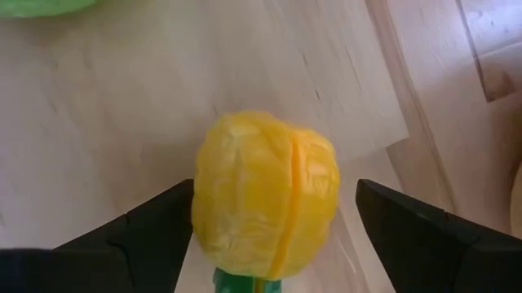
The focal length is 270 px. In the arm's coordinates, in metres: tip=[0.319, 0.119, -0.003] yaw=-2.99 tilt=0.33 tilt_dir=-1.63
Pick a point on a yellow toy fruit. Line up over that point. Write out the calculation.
Yellow toy fruit: pixel (267, 179)
Spot straight below the gripper: (285, 190)
Offset right in the picture ≈ -0.011 m
Offset up in the picture ≈ 0.010 m
Picture right, in the arm's axes = (cos(yaw), sin(yaw)) = (cos(-2.99), sin(-2.99)) = (-0.989, -0.151)
Picture up, in the arm's axes = (-sin(yaw), cos(yaw)) = (0.151, -0.989)
Move = offset right × picture right + offset up × picture up = -0.011 × (-0.989, -0.151) + 0.010 × (0.151, -0.989) = (0.012, -0.008) m
New position = tip + move = (0.319, 0.119) + (0.012, -0.008) = (0.331, 0.111) m
Distance to move = √(0.012² + (-0.008)²) = 0.014 m
Already lined up (within 0.02 m)? 0.014 < 0.02, so yes
